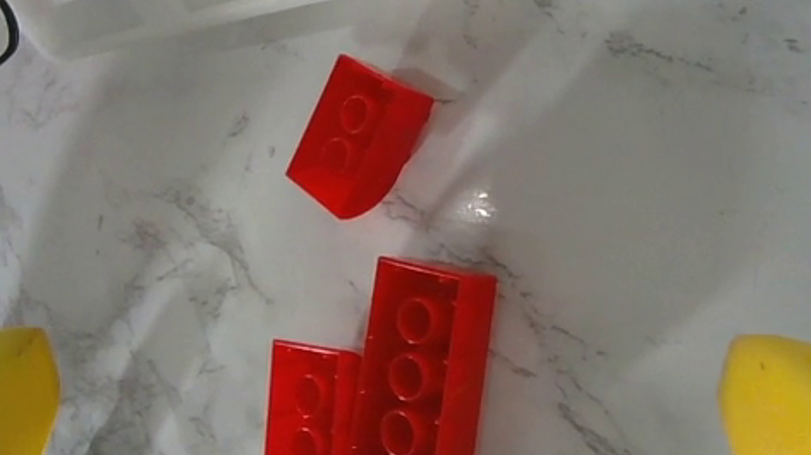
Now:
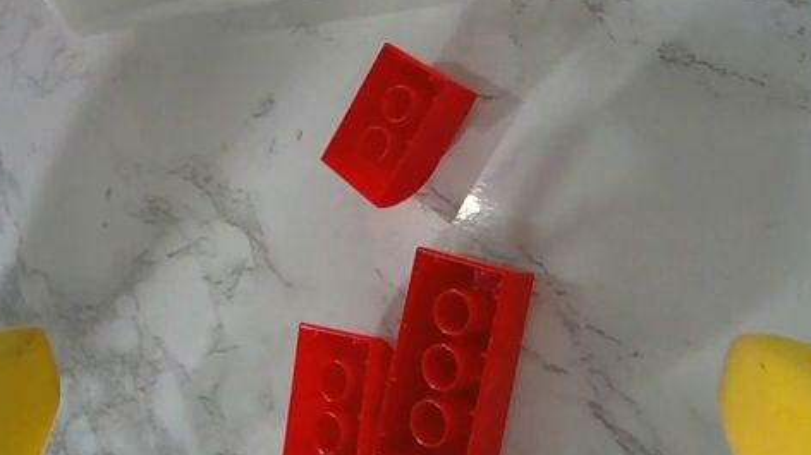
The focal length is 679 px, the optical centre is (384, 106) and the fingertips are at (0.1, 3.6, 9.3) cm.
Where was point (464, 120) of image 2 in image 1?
[424, 125]
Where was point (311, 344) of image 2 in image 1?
[285, 360]
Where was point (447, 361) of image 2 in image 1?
[412, 371]
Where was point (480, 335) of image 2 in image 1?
[442, 343]
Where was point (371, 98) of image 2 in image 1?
[330, 111]
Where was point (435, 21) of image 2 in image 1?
[393, 28]
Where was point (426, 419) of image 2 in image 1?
[396, 431]
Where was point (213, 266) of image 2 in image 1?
[199, 287]
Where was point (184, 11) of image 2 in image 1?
[147, 36]
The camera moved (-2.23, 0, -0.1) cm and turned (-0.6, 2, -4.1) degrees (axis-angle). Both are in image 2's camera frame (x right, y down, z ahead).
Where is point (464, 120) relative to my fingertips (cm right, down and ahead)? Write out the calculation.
In image 1: (424, 125)
Lens distortion: small
With the camera's turn undone = (424, 125) rotated by (0.6, -2, 4.1) degrees = (399, 120)
Disparity in x = 399 - 464 = -65 px
Pixels from centre = 399 - 384 = 15 px
Depth = (focal length * move right - pixels from centre * move ahead) / disparity = (679 * (-2.23) - 15 * (-0.1)) / (-65) = (-1514.17 - (-1.5)) / (-65) = -1512.67 / (-65) = 23.3 cm
Right of the camera = (x - centre x) * depth / focal length = (464 - 384) * 23.3 / 679 = 2.7 cm
Down from the camera = (y - centre y) * depth / focal length = (120 - 106) * 23.3 / 679 = 0.5 cm
Offset = (right, down, depth) - fingertips = (2.7, 0.5, 23.3) - (0.1, 3.6, 9.3) = (2.6, -3.1, 14.0) cm
Between the fingers? no
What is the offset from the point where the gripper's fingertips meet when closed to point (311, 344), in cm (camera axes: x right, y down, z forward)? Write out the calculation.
In image 1: (285, 360)
Lens distortion: small
With the camera's turn undone = (285, 360) rotated by (0.6, -2, 4.1) degrees = (243, 345)
Disparity in x = 243 - 311 = -68 px
Pixels from centre = 243 - 384 = -141 px
Depth = (focal length * move right - pixels from centre * move ahead) / disparity = (679 * (-2.23) - (-141) * (-0.1)) / (-68) = (-1514.17 - 14.1) / (-68) = -1528.27 / (-68) = 22.5 cm
Right of the camera = (x - centre x) * depth / focal length = (311 - 384) * 22.5 / 679 = -2.4 cm
Down from the camera = (y - centre y) * depth / focal length = (344 - 106) * 22.5 / 679 = 7.9 cm
Offset = (right, down, depth) - fingertips = (-2.4, 7.9, 22.5) - (0.1, 3.6, 9.3) = (-2.5, 4.3, 13.2) cm
Between the fingers? no
